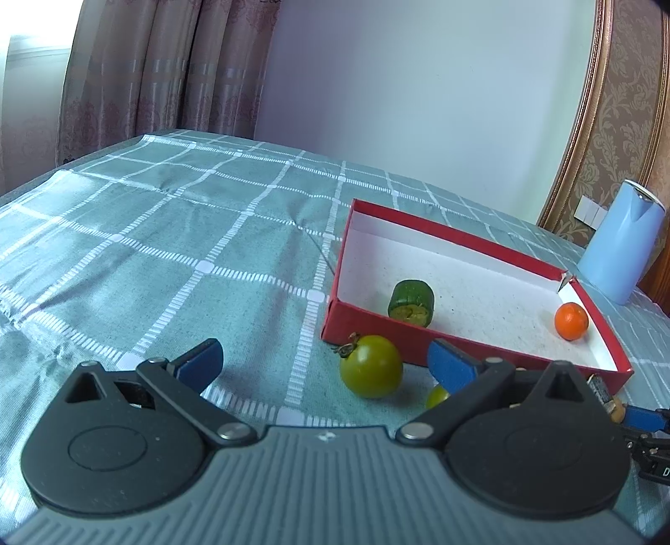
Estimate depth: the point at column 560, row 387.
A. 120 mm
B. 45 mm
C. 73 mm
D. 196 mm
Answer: C. 73 mm
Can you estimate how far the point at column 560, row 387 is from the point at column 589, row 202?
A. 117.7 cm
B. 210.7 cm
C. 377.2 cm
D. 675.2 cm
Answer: A. 117.7 cm
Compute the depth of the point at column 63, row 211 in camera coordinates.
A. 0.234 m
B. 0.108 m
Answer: A. 0.234 m
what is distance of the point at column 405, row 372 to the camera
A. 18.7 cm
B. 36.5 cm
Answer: A. 18.7 cm
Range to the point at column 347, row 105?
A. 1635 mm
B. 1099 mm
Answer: B. 1099 mm
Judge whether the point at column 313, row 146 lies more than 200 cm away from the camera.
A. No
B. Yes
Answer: A. No
